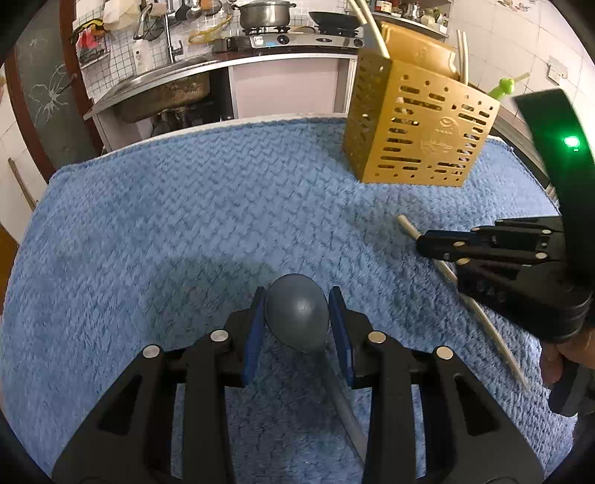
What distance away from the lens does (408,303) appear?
0.149 m

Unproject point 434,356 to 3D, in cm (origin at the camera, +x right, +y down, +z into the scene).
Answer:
(4.7, 4.1, 6.1)

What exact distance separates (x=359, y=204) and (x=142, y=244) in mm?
201

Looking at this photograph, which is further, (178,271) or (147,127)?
(147,127)

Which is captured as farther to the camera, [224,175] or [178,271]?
[224,175]

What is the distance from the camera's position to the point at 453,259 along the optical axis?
0.423 feet

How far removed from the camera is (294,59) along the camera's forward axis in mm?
792

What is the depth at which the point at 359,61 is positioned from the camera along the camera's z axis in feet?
0.571

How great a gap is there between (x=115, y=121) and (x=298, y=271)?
108.6 cm

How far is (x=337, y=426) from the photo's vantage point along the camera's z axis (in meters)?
0.101

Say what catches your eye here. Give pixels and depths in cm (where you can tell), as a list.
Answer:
- gold perforated utensil holder (416,126): 17.2 cm
- dark grey spoon (297,312): 10.1 cm
- pot (264,14)
- sink (163,93): 67.8 cm
- blue towel (185,208): 19.5 cm
- chopstick (407,225): 18.8 cm

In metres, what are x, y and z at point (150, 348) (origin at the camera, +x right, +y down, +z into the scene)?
(-0.052, 0.039, 0.062)

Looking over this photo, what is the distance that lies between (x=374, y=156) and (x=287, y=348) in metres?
0.180

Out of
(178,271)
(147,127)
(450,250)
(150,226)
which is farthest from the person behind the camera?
(147,127)

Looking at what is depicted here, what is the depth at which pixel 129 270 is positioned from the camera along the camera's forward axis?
155 mm

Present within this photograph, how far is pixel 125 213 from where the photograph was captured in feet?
0.626

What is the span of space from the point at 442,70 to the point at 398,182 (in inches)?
6.34

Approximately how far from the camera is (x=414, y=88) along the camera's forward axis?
0.461 ft
